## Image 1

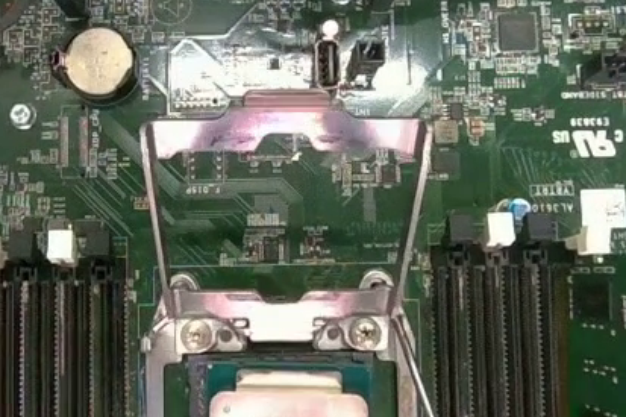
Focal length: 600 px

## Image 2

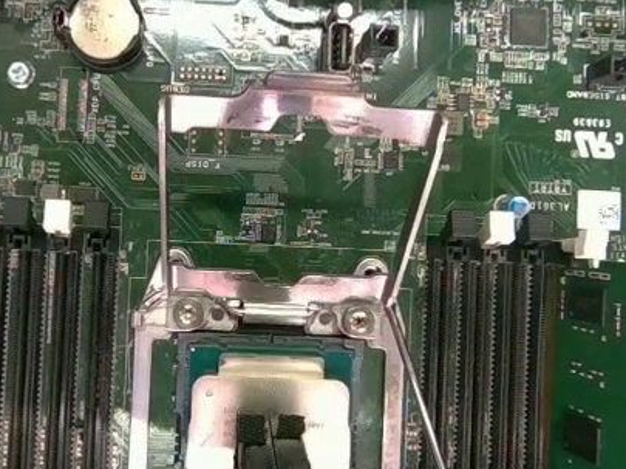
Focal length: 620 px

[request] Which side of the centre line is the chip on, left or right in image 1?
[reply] right
